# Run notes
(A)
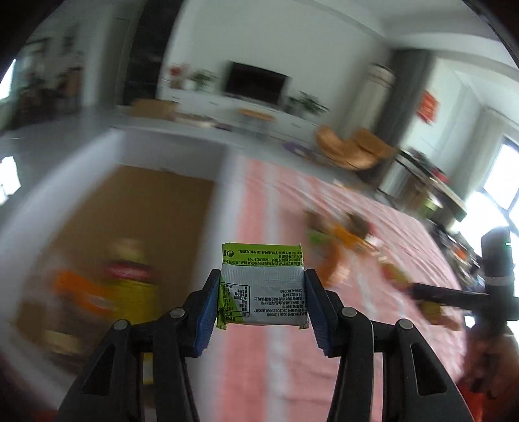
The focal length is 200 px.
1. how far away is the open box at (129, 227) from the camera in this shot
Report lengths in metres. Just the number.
0.282
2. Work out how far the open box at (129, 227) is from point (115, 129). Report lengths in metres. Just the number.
0.248
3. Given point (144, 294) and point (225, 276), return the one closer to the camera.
point (225, 276)
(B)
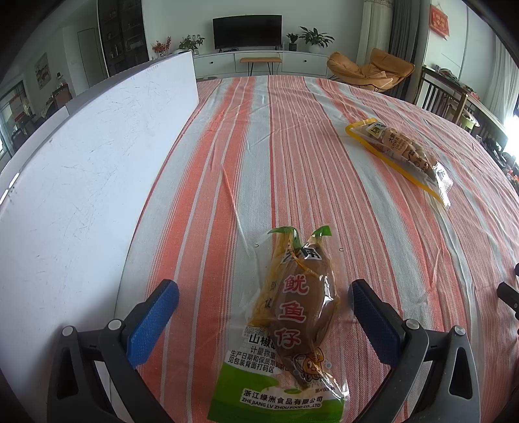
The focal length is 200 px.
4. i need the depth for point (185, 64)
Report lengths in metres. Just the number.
0.203
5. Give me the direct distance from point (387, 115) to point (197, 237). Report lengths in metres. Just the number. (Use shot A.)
2.928
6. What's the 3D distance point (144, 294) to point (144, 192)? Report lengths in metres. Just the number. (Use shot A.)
0.234
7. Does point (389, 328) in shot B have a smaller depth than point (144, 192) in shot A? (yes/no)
Yes
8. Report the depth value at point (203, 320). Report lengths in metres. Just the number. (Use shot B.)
0.101
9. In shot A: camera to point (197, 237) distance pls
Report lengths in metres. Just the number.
0.320
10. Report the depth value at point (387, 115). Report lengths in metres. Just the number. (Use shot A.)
2.057
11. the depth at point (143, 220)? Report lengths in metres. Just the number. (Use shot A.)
0.305
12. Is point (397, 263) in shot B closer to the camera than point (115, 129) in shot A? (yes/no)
Yes
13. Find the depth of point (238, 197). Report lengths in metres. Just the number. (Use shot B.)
0.156
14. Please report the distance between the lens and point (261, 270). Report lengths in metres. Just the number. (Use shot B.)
0.121
